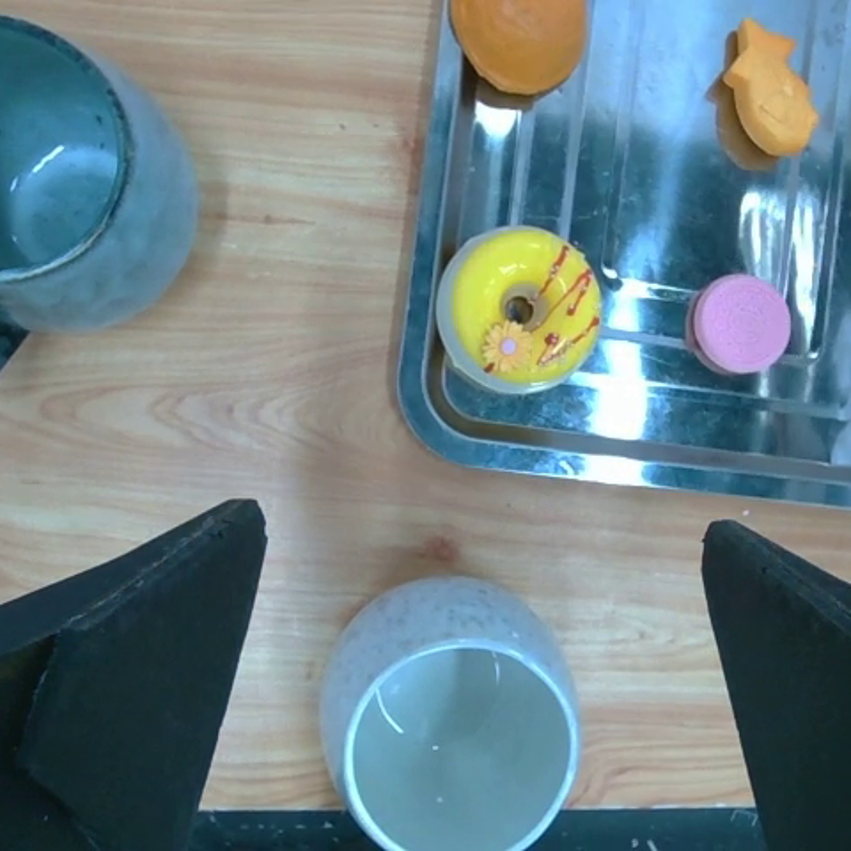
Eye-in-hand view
Of the two objects the yellow doughnut and the grey mug @ 15,158, the farther one from the fingertips is the grey mug.
For the grey mug @ 15,158 to end up where the off-white mug @ 447,692 is, the camera-frame move is 166 mm right, 217 mm down and 34 mm forward.
